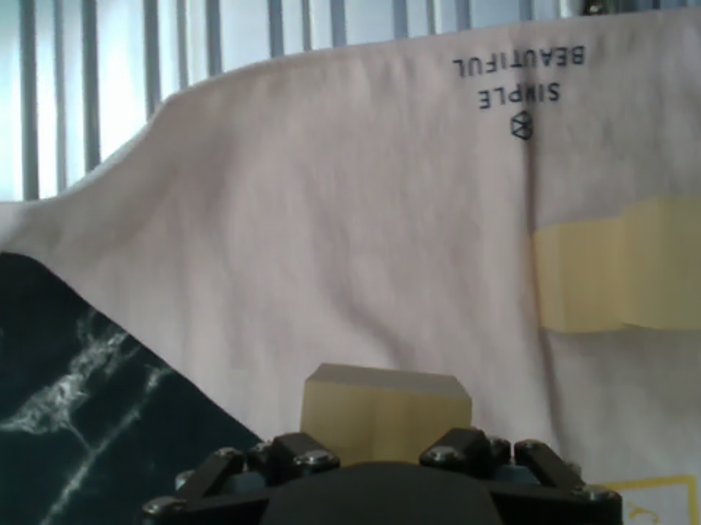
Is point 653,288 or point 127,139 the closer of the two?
point 653,288

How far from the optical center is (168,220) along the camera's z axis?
0.425 meters

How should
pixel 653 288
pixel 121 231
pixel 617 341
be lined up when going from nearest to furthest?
pixel 653 288 < pixel 617 341 < pixel 121 231

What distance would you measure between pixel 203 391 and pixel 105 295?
0.087m

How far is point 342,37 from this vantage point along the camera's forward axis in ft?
1.392

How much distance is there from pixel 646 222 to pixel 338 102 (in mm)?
205

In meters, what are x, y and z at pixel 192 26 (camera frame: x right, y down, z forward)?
(-0.101, -0.152, 0.431)

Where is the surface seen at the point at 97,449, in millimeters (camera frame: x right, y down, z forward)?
(-157, 117, 424)

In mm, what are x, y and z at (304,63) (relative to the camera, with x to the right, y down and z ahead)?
(-28, -124, 413)

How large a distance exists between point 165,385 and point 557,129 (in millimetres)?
294

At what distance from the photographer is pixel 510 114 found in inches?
15.94

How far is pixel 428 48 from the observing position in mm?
411

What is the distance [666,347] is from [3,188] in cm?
42.8

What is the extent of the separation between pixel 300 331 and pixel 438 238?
0.105 metres

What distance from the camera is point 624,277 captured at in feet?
1.093

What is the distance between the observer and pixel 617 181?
1.324 ft

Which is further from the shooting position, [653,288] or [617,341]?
[617,341]

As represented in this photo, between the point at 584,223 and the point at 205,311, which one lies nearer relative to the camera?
the point at 584,223

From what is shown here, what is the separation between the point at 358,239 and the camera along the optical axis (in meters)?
0.415

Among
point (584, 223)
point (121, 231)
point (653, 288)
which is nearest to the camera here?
point (653, 288)

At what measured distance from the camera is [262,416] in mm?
416

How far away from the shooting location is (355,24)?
0.424m

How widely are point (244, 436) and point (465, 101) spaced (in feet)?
0.826
